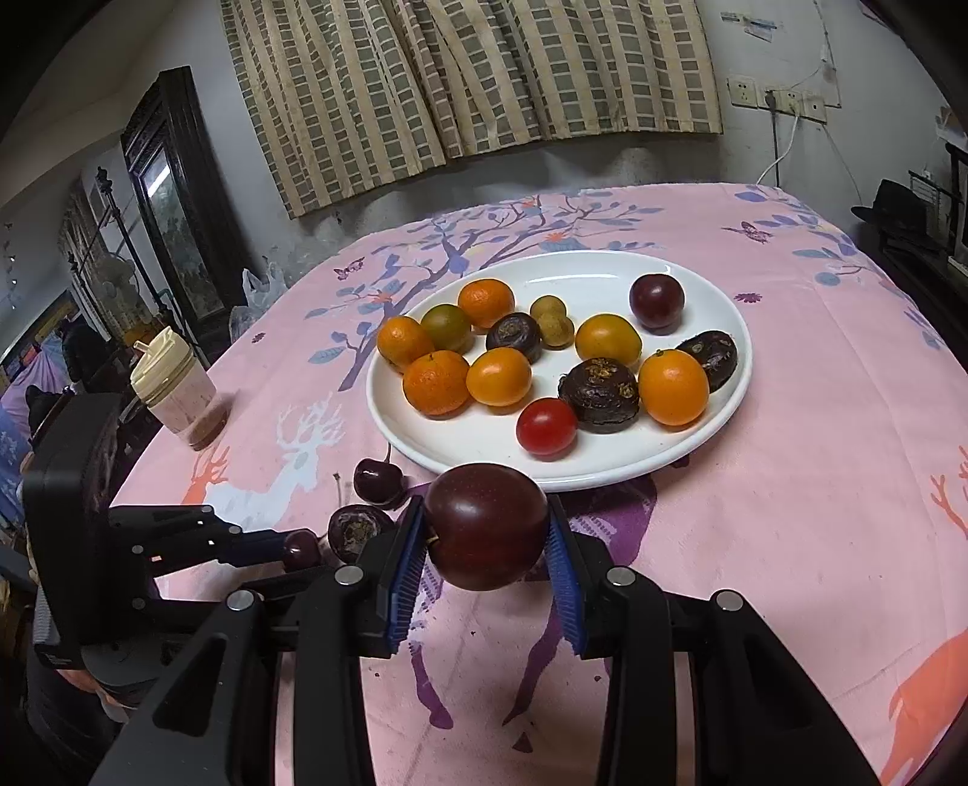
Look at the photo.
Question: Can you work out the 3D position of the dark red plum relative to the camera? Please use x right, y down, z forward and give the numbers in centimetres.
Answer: (0.0, 3.0, 9.5)

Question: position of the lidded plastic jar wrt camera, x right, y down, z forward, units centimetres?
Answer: (-31.1, -2.4, 27.7)

